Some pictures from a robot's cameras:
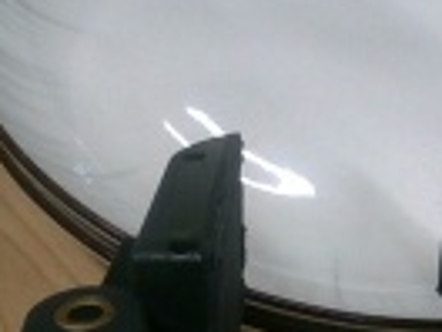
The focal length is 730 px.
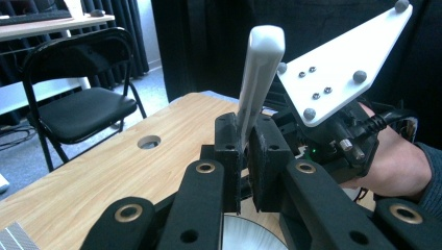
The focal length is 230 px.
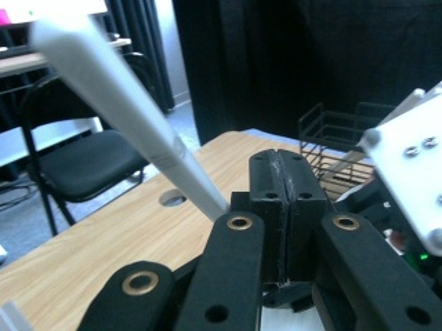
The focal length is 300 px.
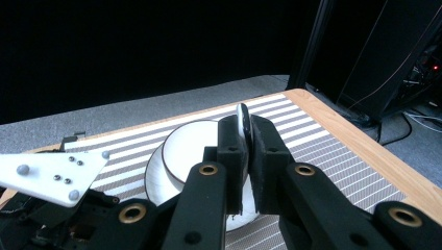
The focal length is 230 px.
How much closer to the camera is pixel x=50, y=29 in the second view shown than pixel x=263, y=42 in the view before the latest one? 10.9 inches
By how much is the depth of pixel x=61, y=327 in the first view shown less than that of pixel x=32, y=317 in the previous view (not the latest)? 10.9 inches
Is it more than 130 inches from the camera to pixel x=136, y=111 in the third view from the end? no
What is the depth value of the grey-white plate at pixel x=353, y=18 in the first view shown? around 7.8 inches
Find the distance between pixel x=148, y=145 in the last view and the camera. around 15.2 inches
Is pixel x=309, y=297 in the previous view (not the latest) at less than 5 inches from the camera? no
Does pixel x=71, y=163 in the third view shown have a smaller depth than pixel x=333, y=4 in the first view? no
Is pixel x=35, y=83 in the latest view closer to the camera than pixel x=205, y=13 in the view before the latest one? yes
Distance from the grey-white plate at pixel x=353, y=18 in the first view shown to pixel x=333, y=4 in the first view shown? around 0.3 inches
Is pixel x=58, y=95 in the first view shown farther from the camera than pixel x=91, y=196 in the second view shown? no
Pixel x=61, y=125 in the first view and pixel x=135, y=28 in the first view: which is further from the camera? pixel x=135, y=28 in the first view
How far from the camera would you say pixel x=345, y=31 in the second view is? around 42.2 inches
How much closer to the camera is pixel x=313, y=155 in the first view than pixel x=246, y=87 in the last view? 62.7 inches
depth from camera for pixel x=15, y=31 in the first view around 6.4 inches
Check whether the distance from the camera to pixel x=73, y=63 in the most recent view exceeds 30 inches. yes
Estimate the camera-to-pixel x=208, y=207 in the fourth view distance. around 2.2 inches
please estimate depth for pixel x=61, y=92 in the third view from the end around 63.9 inches
